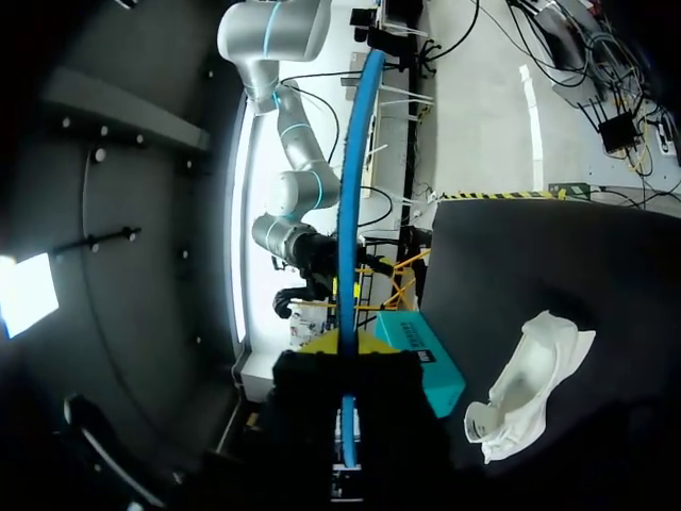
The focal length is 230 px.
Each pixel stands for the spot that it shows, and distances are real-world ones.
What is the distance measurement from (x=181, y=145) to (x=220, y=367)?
351.8 cm

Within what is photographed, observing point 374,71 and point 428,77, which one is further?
point 428,77

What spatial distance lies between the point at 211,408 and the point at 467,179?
4574 mm

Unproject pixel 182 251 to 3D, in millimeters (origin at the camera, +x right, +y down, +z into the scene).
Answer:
(-2313, 13, 2581)

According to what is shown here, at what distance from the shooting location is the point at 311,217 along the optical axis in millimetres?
3094

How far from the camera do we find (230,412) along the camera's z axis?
2641 mm

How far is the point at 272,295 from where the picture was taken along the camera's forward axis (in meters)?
3.340

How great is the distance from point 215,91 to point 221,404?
198.69 inches

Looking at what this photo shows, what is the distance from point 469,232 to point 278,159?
302.0cm

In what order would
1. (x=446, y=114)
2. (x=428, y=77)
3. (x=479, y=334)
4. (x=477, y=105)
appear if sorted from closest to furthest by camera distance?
(x=479, y=334), (x=477, y=105), (x=446, y=114), (x=428, y=77)

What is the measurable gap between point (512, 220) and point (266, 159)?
3231 mm

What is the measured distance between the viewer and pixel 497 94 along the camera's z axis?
1077mm

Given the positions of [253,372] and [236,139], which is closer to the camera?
[236,139]

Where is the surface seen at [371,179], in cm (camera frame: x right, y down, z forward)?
(31.7, -84.7, 255.7)

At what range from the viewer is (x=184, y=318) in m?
2.578

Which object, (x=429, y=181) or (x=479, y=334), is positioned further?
(x=429, y=181)

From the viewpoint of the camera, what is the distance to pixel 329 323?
3021 mm

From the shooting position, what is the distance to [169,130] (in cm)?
163.9

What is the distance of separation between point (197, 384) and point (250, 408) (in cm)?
114.0

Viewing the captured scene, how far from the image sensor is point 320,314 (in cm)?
341.3

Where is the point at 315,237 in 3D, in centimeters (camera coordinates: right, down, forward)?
(-5.6, -2.4, 41.9)

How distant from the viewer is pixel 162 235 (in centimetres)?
212.6

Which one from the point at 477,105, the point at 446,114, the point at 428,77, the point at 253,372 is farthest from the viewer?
the point at 253,372
